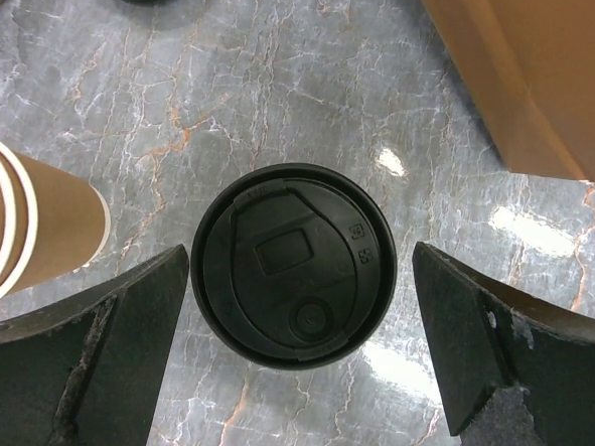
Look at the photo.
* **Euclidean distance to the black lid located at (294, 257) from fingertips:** 0.9cm
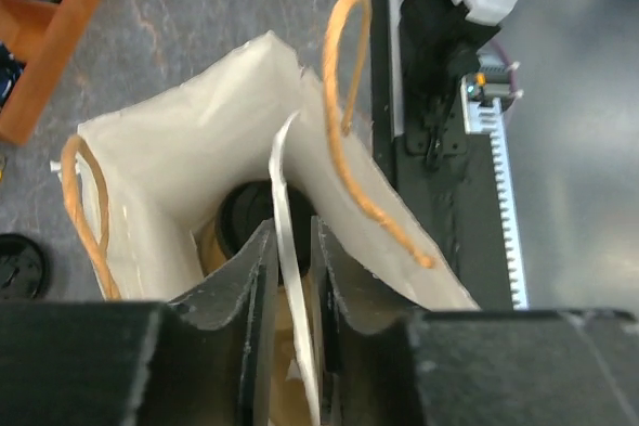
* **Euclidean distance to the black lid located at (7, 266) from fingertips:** 43.2cm
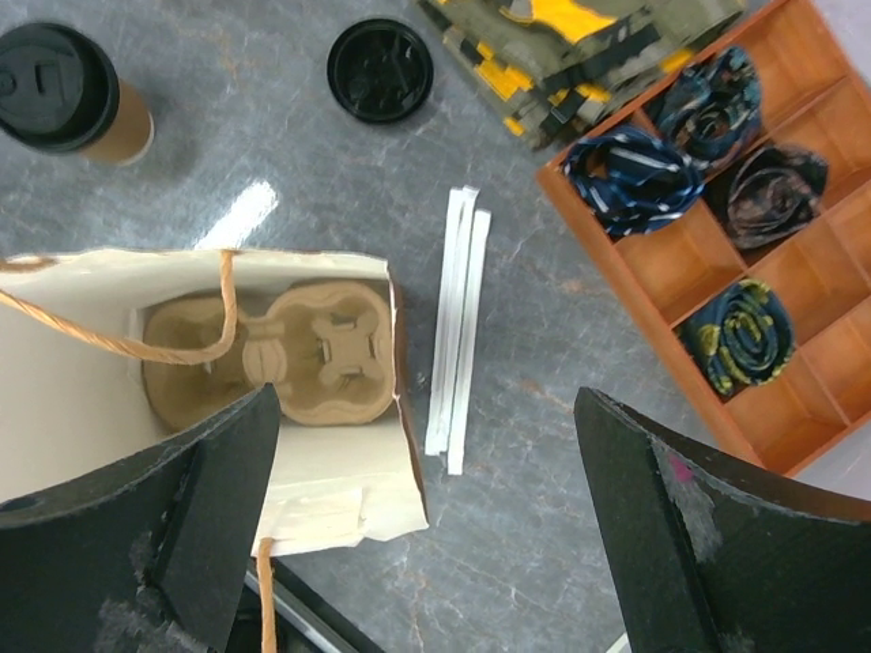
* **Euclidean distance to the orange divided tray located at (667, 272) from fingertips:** 41.0cm
